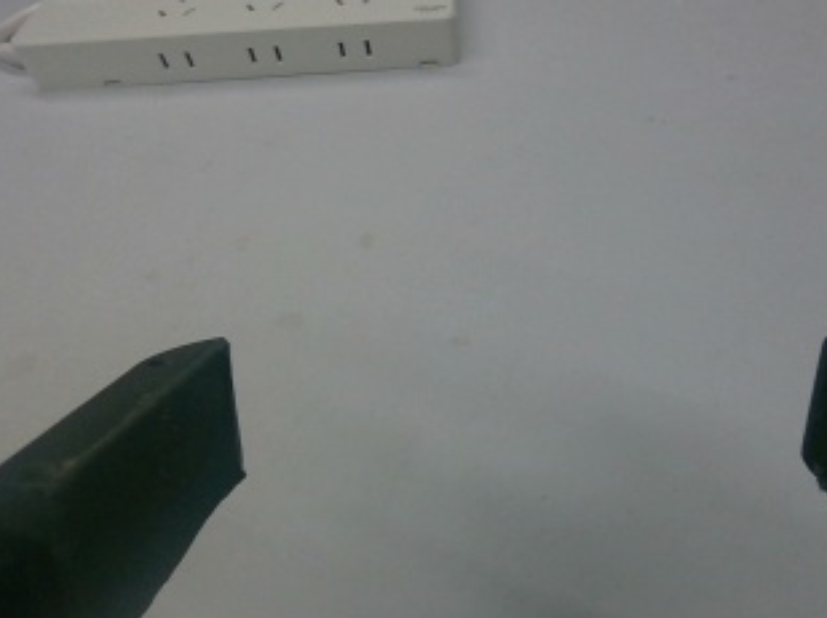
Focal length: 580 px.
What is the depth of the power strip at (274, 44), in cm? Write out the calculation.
Real span ~ 21.2 cm
Edge pixels: (12, 44), (456, 44)
Span in pixels = 456 - 12 = 444 px
Depth = focal length * real span / span in pixels = 580 * 21.2 / 444 = 27.7 cm
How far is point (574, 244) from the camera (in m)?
0.21
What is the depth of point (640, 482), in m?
0.16
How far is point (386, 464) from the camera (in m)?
0.17
